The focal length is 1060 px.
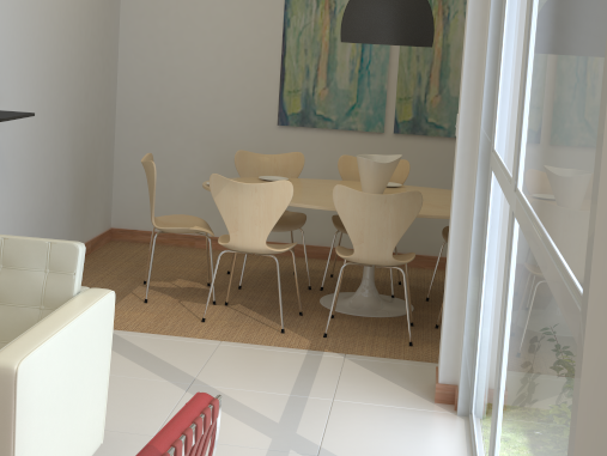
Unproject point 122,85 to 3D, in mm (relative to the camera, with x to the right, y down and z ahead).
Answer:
(-1444, -1137, 8355)

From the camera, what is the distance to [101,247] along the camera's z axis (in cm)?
829

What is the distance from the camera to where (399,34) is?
646 centimetres

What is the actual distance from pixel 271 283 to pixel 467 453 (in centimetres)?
305

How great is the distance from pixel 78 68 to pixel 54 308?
12.7 feet

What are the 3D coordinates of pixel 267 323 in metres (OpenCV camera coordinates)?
(-0.22, 0.57, 6.45)

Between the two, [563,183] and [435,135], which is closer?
[563,183]

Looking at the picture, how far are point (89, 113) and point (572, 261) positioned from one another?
5997 mm

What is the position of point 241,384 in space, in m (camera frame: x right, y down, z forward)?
(-0.31, 0.77, 5.30)

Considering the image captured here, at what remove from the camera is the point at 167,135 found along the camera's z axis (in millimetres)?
8382

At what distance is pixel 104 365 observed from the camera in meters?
3.96

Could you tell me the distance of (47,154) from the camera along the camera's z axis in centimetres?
693

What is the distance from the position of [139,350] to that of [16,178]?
4.84 feet

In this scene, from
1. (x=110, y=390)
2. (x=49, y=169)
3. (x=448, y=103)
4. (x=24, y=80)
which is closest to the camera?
(x=110, y=390)

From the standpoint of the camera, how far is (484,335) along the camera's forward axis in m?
4.61

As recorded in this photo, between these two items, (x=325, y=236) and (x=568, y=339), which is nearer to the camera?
(x=568, y=339)

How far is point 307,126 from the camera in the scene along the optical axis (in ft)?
27.0

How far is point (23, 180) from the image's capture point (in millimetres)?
6548

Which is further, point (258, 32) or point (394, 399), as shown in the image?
point (258, 32)

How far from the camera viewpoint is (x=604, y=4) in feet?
6.59

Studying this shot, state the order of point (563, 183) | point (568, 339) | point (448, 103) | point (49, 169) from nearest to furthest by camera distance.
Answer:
1. point (568, 339)
2. point (563, 183)
3. point (49, 169)
4. point (448, 103)

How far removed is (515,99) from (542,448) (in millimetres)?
1708

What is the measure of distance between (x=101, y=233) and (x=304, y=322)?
2428 millimetres
